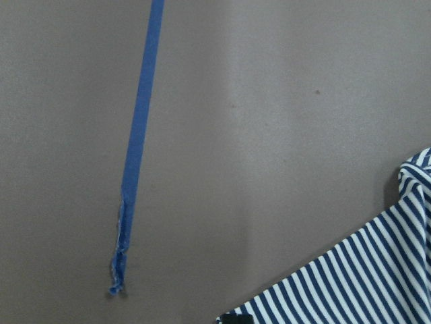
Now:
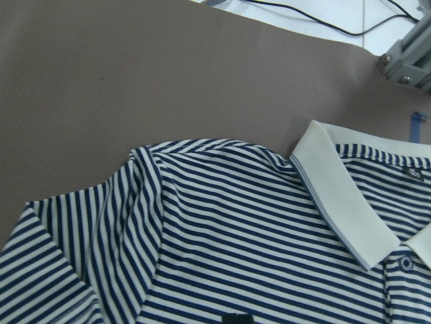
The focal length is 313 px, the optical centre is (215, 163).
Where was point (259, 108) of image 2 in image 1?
out of view
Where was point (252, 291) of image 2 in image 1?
out of view
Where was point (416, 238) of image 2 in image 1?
out of view
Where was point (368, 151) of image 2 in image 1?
out of view
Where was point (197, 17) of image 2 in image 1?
out of view
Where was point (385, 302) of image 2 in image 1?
out of view
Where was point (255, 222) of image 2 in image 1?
out of view
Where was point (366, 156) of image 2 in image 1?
out of view
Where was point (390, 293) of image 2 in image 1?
out of view
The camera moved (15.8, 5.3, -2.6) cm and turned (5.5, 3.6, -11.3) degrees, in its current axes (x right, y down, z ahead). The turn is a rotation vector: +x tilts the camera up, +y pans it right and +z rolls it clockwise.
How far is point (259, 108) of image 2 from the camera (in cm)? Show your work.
In image 1: out of view, so can't triangulate
Estimated depth ≈ 27.2 cm
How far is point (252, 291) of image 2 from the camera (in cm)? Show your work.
In image 1: out of view, so can't triangulate
Estimated depth ≈ 20.9 cm
